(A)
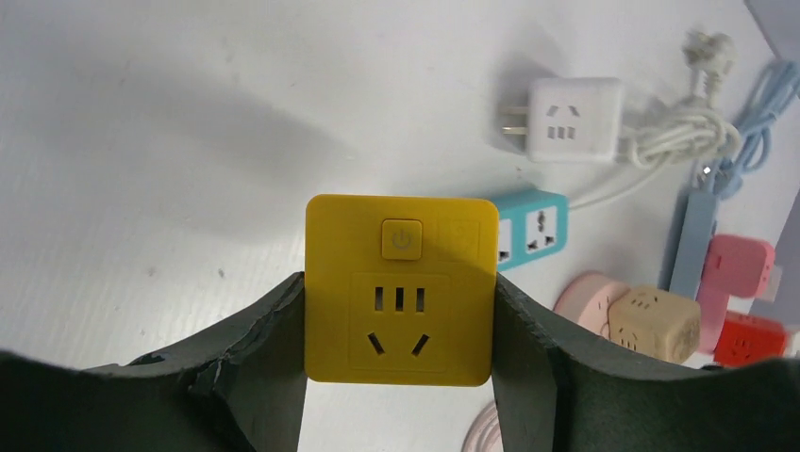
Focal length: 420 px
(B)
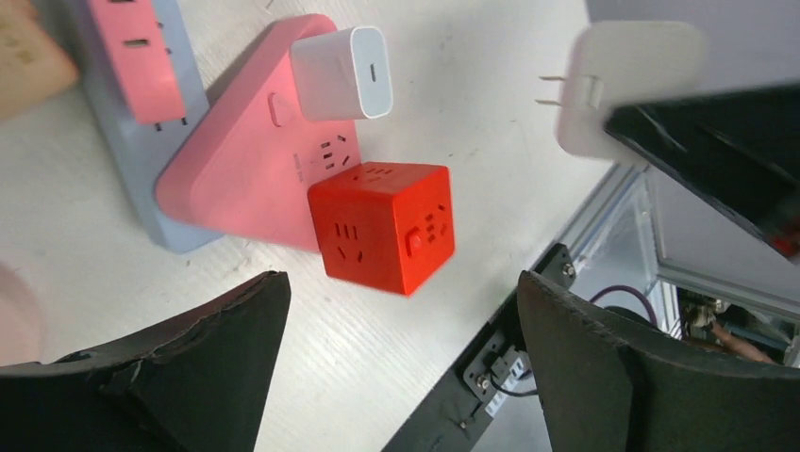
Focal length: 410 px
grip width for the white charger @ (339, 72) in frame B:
0.050 m
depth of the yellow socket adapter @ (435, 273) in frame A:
0.123 m
